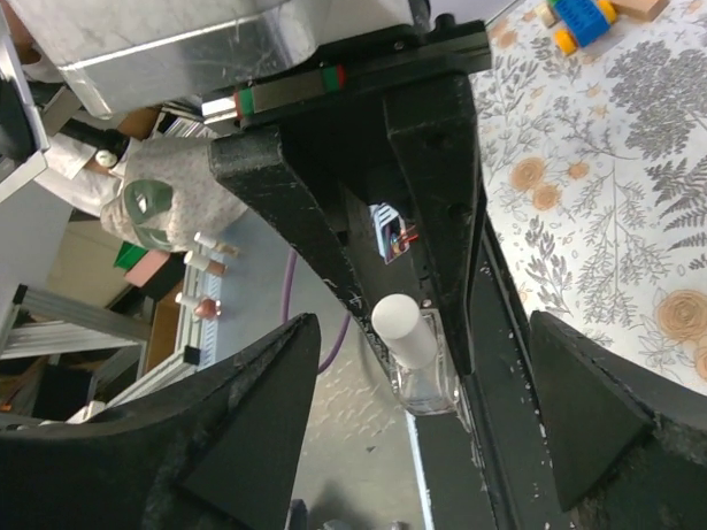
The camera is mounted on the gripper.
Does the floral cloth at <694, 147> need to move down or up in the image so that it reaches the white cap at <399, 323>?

Down

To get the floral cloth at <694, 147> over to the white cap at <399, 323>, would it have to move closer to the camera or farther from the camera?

Closer

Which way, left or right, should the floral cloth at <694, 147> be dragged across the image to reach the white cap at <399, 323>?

Left

